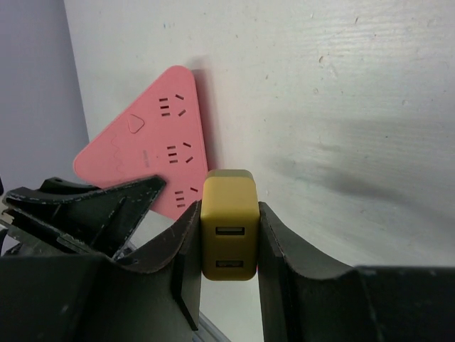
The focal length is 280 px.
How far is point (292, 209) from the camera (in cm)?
21.5
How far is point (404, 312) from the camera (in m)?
0.030
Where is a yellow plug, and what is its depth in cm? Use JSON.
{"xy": [228, 195], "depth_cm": 12.8}
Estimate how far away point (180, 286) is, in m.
0.076
